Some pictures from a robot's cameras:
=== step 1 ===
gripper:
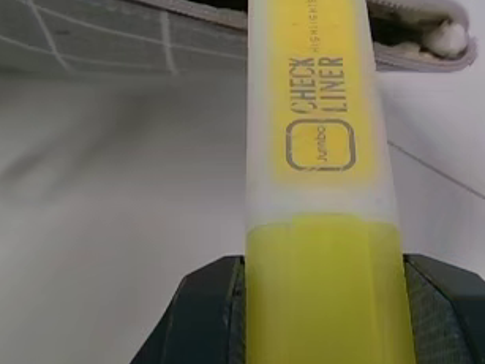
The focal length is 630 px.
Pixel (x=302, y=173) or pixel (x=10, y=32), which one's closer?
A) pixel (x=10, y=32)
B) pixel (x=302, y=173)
B
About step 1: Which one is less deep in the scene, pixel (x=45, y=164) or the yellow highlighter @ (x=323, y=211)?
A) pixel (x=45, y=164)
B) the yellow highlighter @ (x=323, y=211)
B
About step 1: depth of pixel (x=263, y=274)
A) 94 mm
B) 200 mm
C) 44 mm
A
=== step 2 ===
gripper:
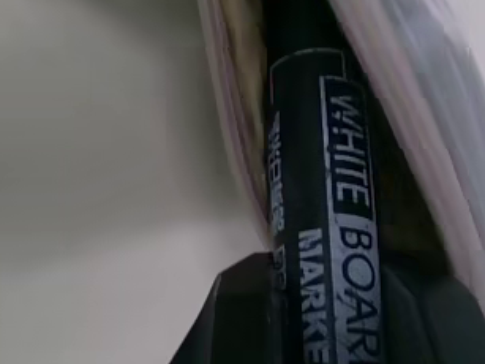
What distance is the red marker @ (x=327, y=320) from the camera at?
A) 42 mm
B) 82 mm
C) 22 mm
B
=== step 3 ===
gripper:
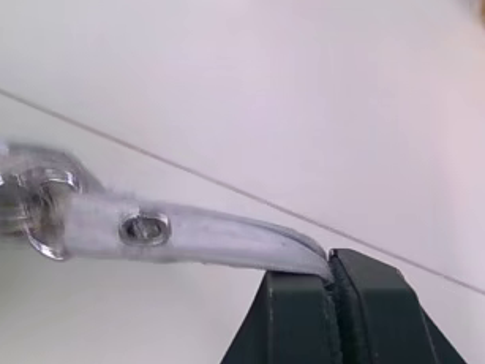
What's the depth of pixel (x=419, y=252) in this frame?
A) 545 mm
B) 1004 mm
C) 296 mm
C
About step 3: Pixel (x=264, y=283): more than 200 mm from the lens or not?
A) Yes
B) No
B
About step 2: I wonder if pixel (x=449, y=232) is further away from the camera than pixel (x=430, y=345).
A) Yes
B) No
A
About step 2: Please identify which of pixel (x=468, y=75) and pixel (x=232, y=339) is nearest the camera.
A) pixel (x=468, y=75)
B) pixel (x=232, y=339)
B
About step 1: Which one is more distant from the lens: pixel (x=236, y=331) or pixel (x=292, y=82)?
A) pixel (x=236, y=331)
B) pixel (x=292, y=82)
B
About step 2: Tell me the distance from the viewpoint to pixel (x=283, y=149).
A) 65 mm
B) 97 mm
B
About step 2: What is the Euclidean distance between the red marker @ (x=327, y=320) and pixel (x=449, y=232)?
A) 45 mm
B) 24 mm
B
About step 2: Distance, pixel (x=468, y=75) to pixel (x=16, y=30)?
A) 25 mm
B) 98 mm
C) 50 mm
B
